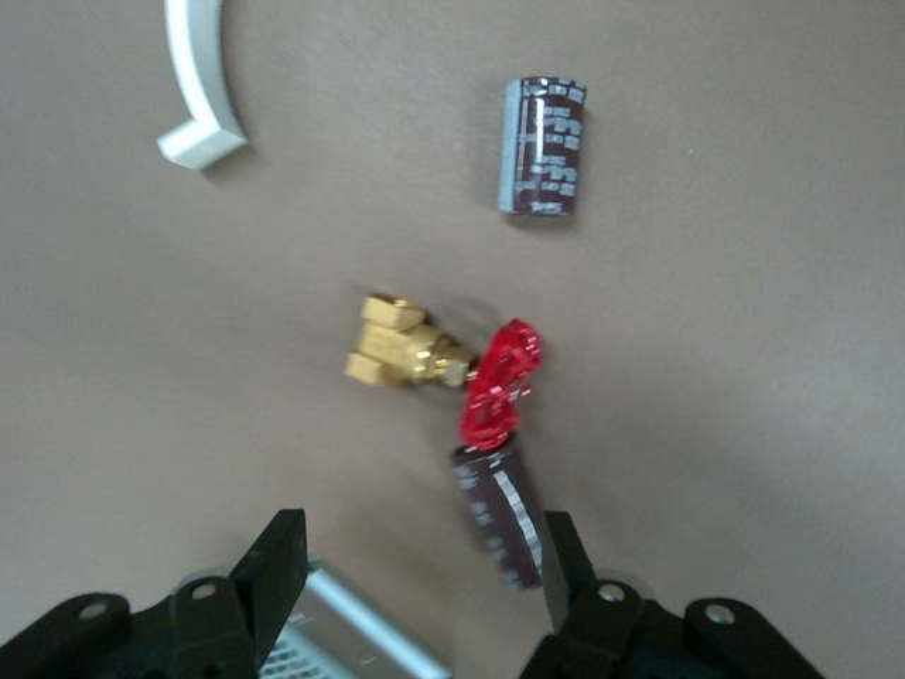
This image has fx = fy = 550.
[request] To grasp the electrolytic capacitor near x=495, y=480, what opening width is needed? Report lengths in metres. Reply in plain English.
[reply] The breadth of the electrolytic capacitor near x=495, y=480 is about 0.028 m.
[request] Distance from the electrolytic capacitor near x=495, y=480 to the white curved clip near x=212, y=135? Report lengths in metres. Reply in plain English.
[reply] The real-world distance between the white curved clip near x=212, y=135 and the electrolytic capacitor near x=495, y=480 is approximately 0.175 m.
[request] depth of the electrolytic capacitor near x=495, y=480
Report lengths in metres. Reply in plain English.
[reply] The distance between the camera and the electrolytic capacitor near x=495, y=480 comes out to 0.220 m.
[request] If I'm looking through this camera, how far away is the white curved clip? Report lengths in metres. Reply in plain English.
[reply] By my estimate, the white curved clip is 0.211 m from the camera.
